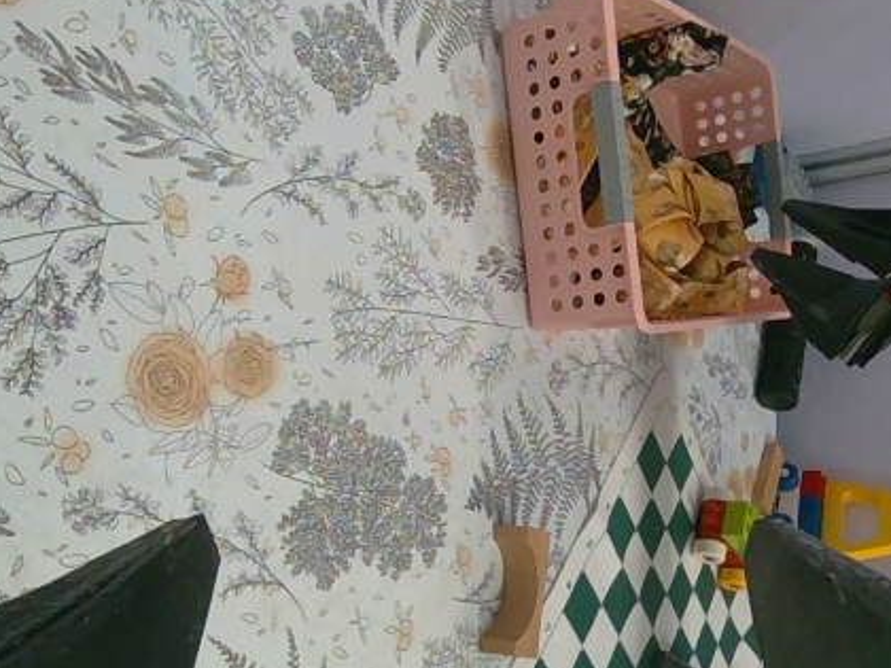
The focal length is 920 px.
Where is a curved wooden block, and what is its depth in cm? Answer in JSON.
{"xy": [522, 541], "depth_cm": 54.4}
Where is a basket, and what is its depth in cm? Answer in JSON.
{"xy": [558, 47], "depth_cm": 54.7}
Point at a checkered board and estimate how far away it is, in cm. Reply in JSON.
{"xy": [635, 605], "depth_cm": 68.5}
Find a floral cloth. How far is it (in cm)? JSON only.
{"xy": [73, 153], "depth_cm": 34.1}
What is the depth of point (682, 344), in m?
0.778
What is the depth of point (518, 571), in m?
0.549
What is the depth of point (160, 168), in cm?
37.1
